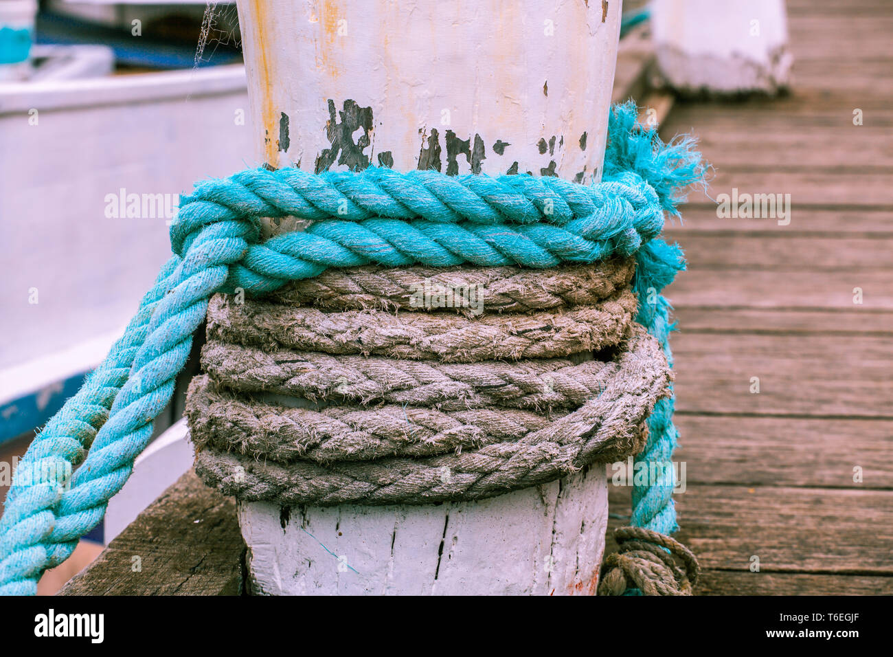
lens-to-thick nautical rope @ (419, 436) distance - 35 in
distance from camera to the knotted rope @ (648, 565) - 39 in
